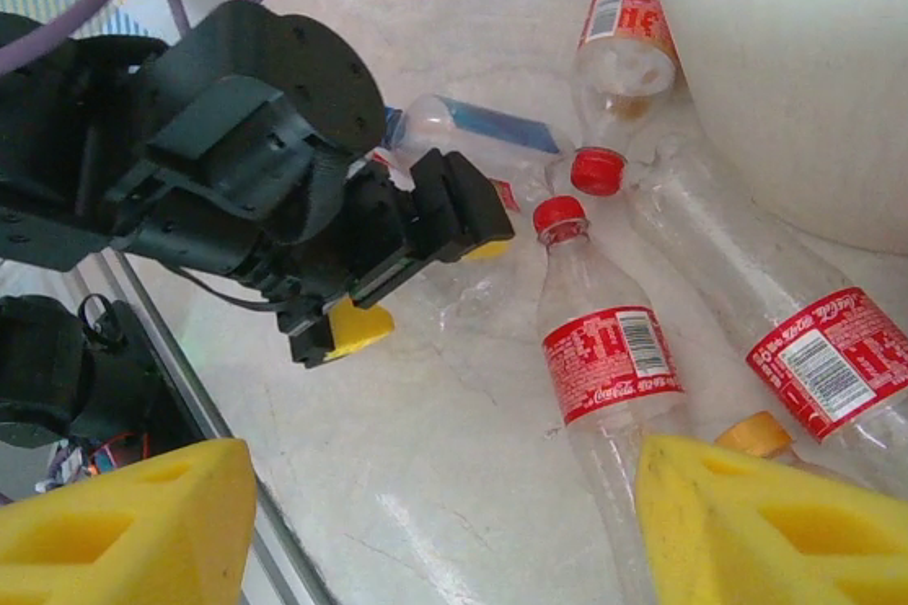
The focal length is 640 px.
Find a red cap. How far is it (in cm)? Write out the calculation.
Pixel: (597, 168)
Endpoints: (572, 166), (621, 176)
Span in the image = √((621 − 572)² + (176 − 166)²) = 50 px
Actual span ≈ 2.9 cm
Distance from the camera = focal length × actual span ÷ span in the image = 640 × 2.9 ÷ 50 = 37.1 cm
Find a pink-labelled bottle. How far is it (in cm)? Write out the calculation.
Pixel: (620, 393)
Endpoints: (564, 419), (679, 382)
Span in the image = √((679 − 564)² + (419 − 382)²) = 121 px
Actual span ≈ 5.8 cm
Distance from the camera = focal length × actual span ÷ span in the image = 640 × 5.8 ÷ 121 = 30.7 cm
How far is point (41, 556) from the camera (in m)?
0.068
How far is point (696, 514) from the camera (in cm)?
7.3
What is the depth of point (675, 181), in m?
0.344
